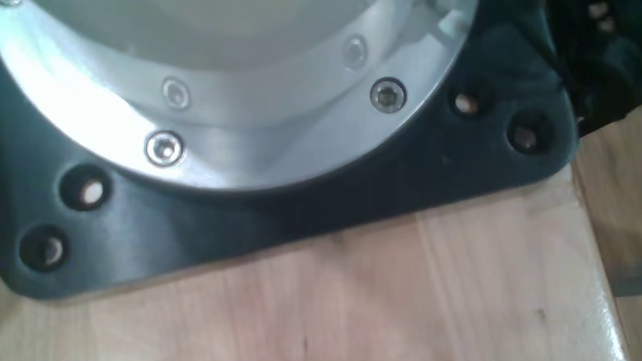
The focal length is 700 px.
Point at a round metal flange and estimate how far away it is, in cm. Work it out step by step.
Location: (281, 124)
Opposite edges: (11, 75), (450, 67)
Size in the image = sqrt((450 - 11)^2 + (75 - 67)^2) = 439 px
True size ≈ 10.3 cm
Distance = focal length * true size / size in the image = 700 * 10.3 / 439 = 16.4 cm
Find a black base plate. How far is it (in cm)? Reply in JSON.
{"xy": [152, 229], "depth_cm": 17.4}
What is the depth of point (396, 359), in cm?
17.5
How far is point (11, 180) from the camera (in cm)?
17.5
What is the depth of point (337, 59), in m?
0.159
